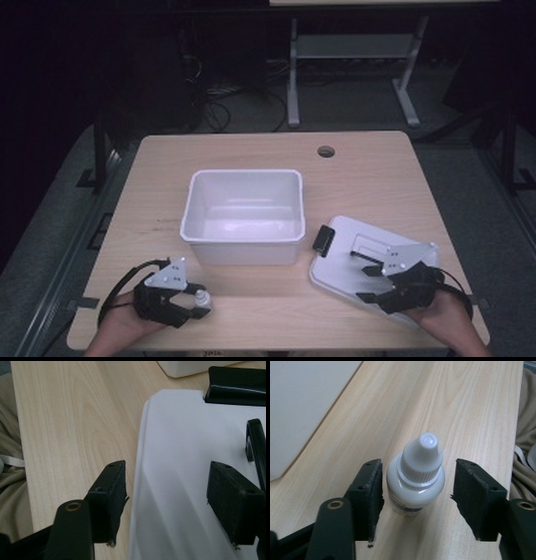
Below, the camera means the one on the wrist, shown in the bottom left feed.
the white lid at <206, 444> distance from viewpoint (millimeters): 140
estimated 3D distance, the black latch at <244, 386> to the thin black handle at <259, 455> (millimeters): 87
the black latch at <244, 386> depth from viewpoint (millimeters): 148
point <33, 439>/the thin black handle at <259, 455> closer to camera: thin black handle at <259, 455>
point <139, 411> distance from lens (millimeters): 193
